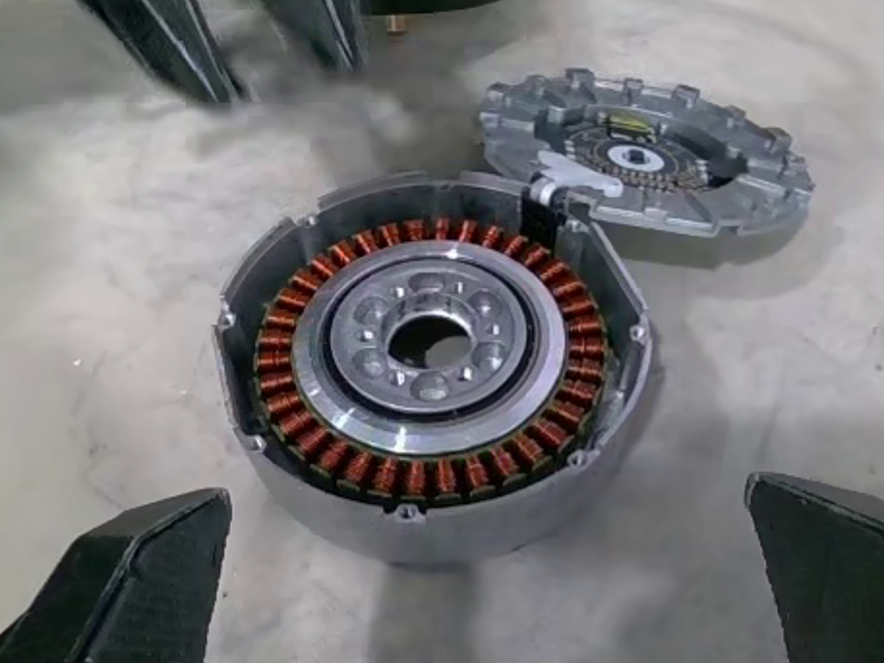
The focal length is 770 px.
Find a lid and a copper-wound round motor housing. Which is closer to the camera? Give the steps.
Lid: at (658, 157), depth ≈ 22.2 cm
Copper-wound round motor housing: at (436, 345), depth ≈ 17.9 cm
Depths: 17.9 < 22.2
Answer: copper-wound round motor housing
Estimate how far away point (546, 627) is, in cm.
16.2
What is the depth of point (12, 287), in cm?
22.4
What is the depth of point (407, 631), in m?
0.163
